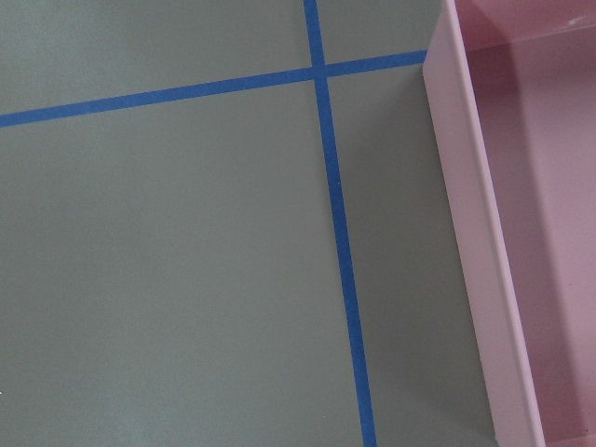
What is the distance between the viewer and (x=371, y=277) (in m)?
0.335

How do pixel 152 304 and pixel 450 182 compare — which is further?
pixel 152 304

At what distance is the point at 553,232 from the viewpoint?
0.325 m

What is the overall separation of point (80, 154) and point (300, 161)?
17.8 cm

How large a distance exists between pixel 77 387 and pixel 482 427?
1.043 feet

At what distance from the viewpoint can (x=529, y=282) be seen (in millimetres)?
325

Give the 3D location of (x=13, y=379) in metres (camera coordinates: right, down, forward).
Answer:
(-0.231, 0.125, 0.350)

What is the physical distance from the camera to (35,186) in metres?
0.352

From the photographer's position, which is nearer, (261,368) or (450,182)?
(450,182)

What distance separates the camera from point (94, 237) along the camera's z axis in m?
0.348

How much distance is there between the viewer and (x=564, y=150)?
0.325m

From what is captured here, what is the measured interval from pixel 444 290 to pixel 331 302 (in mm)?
86

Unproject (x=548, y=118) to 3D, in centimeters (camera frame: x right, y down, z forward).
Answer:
(18.9, -8.1, 32.6)

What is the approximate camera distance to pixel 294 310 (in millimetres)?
338

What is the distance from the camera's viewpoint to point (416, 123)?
335mm

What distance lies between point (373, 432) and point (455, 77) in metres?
0.259

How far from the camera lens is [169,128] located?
0.347 metres

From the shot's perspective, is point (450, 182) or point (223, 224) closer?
point (450, 182)

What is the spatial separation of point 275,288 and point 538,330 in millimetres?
201

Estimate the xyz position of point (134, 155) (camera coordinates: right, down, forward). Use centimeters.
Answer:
(-13.2, -5.7, 34.8)

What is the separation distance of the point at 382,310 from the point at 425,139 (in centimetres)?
13.6
